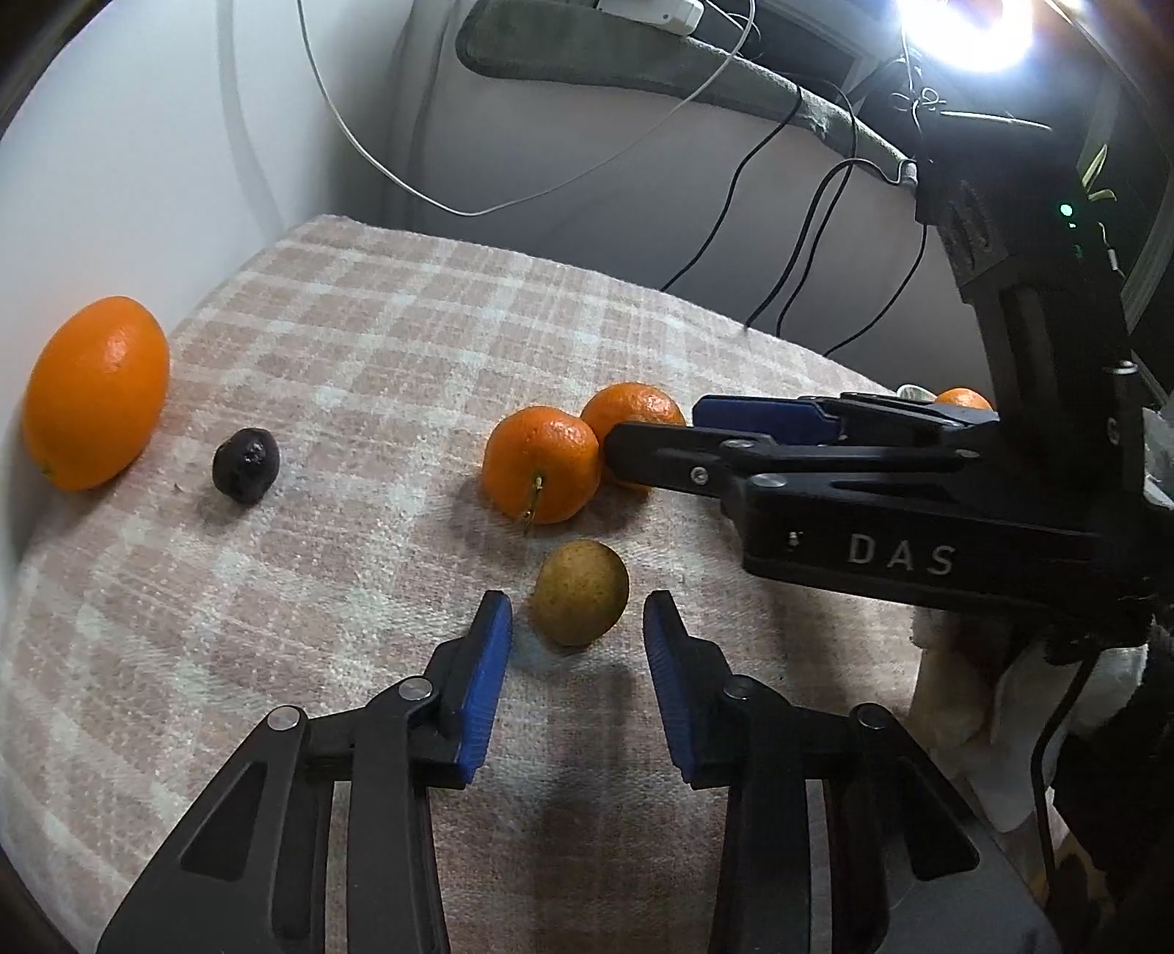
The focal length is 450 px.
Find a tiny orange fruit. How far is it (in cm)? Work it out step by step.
Pixel: (540, 461)
Edge pixels: (482, 464), (599, 464)
Size in the image = 599 - 482 = 117 px
Real size ≈ 3.6 cm
Depth = focal length × real size / size in the image = 450 × 3.6 / 117 = 13.8 cm
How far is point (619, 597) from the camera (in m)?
0.12
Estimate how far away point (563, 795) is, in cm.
9.6
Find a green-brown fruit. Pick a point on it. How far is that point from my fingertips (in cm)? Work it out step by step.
Where the fingertips would meet: pixel (578, 606), depth ≈ 13.1 cm
Green-brown fruit: pixel (580, 591), depth ≈ 11.4 cm
Forward = object depth - fingertip depth = 11.4 - 13.1 = -1.7 cm
Right of the fingertips ≈ 0.1 cm
Down from the fingertips ≈ -0.8 cm
Straight-line distance = √(forward² + right² + down²) = √((-1.7)² + 0.1² + (-0.8)²) = 1.9 cm
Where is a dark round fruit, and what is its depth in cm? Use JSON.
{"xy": [246, 465], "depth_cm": 11.2}
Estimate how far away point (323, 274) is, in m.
0.20
